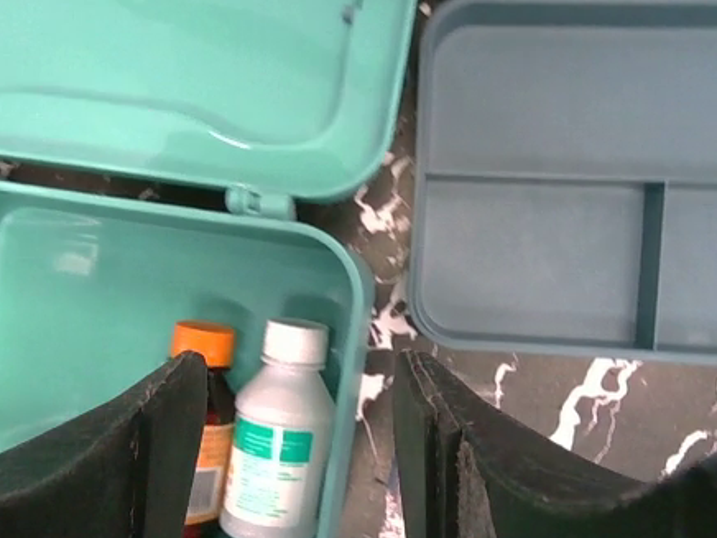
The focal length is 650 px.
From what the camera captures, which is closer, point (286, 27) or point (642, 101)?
point (286, 27)

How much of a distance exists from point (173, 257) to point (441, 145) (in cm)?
14.4

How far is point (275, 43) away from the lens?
236mm

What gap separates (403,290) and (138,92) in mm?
151

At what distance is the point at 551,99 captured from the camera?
308 mm

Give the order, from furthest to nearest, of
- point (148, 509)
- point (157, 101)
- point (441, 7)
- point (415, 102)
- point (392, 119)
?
1. point (415, 102)
2. point (441, 7)
3. point (157, 101)
4. point (392, 119)
5. point (148, 509)

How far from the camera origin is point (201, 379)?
0.470ft

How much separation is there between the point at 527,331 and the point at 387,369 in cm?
6.9

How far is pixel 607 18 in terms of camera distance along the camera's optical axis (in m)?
0.298

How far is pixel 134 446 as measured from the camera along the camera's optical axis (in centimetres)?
9.2

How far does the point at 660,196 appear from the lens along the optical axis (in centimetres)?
29.0

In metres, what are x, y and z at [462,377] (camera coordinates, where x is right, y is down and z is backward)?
(0.050, 0.053, -0.314)

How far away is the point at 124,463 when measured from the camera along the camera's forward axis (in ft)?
0.285

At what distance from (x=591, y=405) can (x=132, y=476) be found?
0.867 ft

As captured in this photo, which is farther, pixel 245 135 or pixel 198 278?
pixel 198 278

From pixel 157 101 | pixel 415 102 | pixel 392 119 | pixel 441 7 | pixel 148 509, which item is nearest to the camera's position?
pixel 148 509

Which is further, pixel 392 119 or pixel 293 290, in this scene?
pixel 293 290

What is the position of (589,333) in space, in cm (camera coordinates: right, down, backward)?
(10.9, 3.0, -30.8)

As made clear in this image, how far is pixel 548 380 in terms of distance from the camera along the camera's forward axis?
312mm

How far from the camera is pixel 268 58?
0.769ft

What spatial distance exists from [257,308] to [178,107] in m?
0.119

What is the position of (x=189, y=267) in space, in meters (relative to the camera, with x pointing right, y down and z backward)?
(-0.086, -0.001, -0.325)

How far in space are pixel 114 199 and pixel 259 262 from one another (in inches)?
4.87
